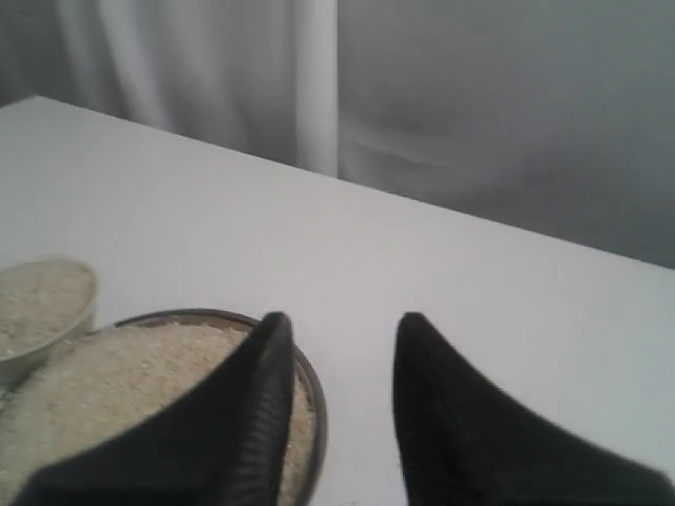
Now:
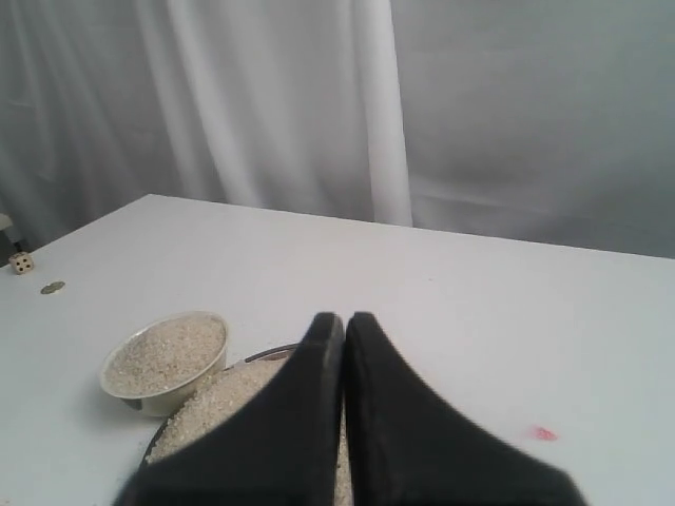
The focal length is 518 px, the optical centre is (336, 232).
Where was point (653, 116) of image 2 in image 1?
[602, 88]
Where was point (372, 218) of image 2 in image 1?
[294, 159]
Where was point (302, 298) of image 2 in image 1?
[199, 248]
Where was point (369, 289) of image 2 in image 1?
[278, 244]
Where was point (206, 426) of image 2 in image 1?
[52, 408]
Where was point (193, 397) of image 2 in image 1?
[43, 368]
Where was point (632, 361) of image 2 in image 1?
[545, 355]
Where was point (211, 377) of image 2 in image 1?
[70, 343]
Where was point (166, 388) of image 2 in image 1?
[10, 352]
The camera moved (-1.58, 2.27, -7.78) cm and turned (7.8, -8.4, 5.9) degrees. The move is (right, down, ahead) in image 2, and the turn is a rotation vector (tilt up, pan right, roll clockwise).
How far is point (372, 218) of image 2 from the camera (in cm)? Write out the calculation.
Same point in image 1: (294, 159)
Lens distortion: small
Without the rotation = (294, 159) rotated by (-7.8, 8.4, -5.9) degrees = (367, 231)
Parallax in y = 231 - 218 = 13 px
Pixels from centre = 231 - 232 = -1 px
Depth = (focal length * move down - pixels from centre * move ahead) / parallax = (518 * 2.27 - (-1) * (-7.78)) / 13 = (1175.86 - 7.78) / 13 = 1168.08 / 13 = 89.9 cm
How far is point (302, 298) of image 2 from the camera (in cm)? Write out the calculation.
Same point in image 1: (199, 248)
Lens distortion: small
Without the rotation = (199, 248) rotated by (-7.8, 8.4, -5.9) degrees = (282, 328)
Parallax in y = 328 - 298 = 30 px
Pixels from centre = 328 - 232 = 96 px
Depth = (focal length * move down - pixels from centre * move ahead) / parallax = (518 * 2.27 - 96 * (-7.78)) / 30 = (1175.86 - (-746.88)) / 30 = 1922.74 / 30 = 64.1 cm
